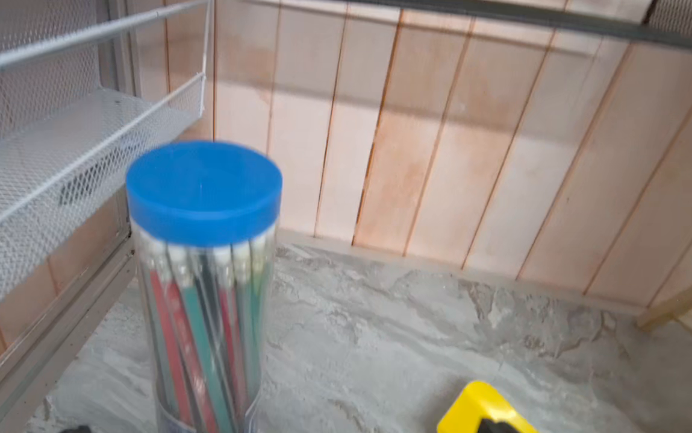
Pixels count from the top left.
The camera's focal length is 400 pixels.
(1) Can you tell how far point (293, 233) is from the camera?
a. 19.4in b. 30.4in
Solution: a.
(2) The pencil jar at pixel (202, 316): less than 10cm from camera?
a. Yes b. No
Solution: b.
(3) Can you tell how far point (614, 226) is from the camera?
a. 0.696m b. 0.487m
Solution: b.
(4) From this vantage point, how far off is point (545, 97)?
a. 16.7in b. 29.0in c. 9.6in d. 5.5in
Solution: a.
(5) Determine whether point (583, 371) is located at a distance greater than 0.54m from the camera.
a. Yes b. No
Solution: b.
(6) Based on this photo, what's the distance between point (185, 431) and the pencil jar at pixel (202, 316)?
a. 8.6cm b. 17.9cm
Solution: a.
